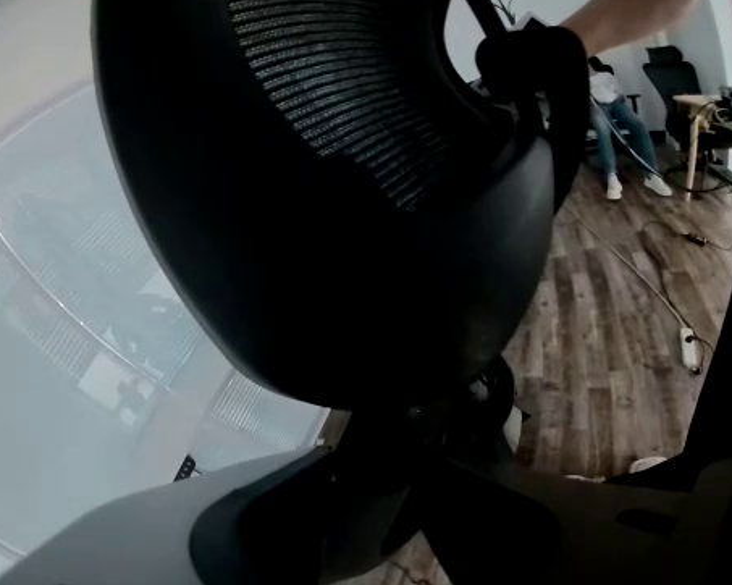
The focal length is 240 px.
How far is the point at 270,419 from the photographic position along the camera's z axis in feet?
3.90

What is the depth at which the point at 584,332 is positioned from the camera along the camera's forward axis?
0.94 metres

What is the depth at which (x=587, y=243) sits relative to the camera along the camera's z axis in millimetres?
1305

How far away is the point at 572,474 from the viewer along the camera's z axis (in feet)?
1.88

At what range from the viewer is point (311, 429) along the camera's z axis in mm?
1382

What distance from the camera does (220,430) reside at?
95.6cm

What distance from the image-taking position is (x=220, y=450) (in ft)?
3.01

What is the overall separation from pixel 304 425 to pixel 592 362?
162.0cm

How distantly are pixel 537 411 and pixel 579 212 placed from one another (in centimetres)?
166.2

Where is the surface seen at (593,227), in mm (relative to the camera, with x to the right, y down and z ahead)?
(1609, -544, 1358)

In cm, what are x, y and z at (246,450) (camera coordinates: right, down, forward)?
(-63.3, 78.6, 102.0)

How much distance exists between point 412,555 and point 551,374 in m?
1.03

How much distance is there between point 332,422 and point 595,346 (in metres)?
1.58

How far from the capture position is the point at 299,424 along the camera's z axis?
1.33m

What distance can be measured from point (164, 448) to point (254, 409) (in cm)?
48.4

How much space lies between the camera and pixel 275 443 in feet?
3.81

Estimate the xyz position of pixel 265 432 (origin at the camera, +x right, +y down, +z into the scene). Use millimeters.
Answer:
(-561, 744, 1139)
